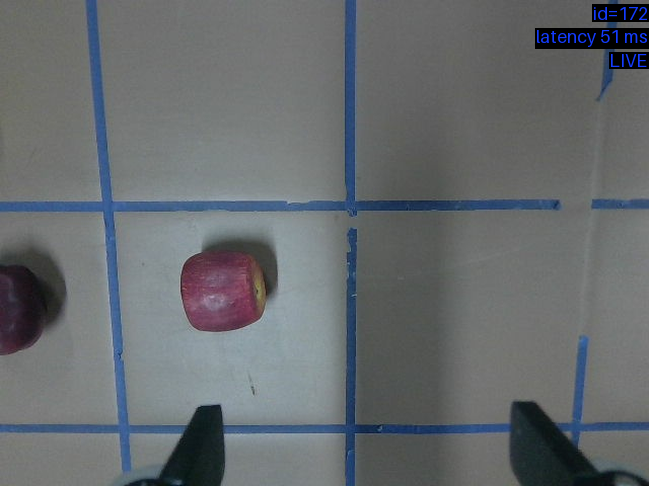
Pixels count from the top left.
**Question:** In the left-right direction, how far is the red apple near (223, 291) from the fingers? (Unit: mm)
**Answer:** It's 104 millimeters left.

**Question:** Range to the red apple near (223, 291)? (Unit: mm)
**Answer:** That's 409 millimeters.

